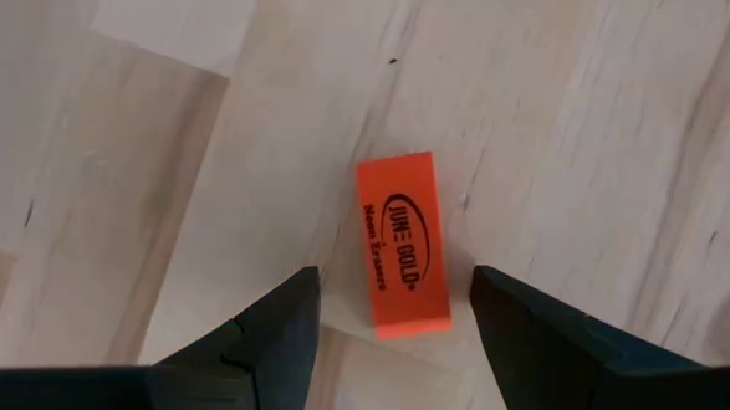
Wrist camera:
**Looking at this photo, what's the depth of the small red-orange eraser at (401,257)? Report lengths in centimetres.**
Approximately 9.6 centimetres

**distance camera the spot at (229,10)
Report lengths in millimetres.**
Approximately 110 millimetres

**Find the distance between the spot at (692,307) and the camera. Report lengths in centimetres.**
Approximately 10.4 centimetres

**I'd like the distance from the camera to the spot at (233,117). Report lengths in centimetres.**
Approximately 11.0 centimetres

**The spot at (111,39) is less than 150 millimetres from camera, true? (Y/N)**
Y

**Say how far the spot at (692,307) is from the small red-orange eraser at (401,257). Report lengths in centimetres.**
Approximately 7.9 centimetres

